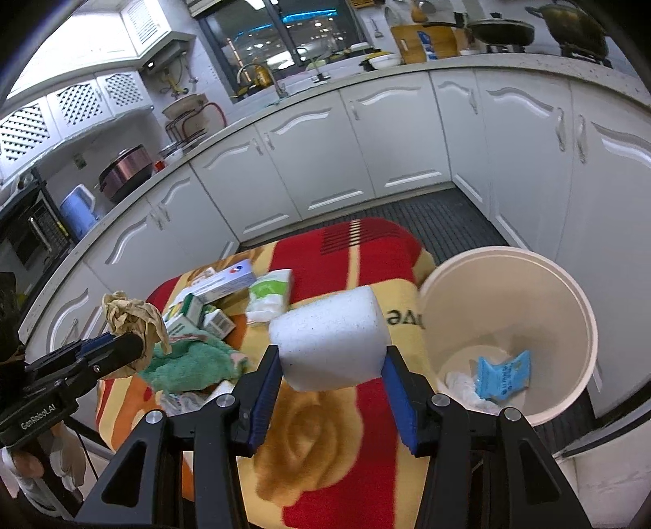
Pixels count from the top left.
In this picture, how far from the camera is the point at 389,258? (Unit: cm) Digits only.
28.9

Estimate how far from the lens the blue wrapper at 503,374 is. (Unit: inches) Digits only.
14.5

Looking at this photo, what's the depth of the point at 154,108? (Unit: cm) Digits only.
102.2

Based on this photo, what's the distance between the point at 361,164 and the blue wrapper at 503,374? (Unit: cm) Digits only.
117.7

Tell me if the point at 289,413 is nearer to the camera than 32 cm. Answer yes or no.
Yes

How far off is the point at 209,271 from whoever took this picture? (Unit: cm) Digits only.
39.2

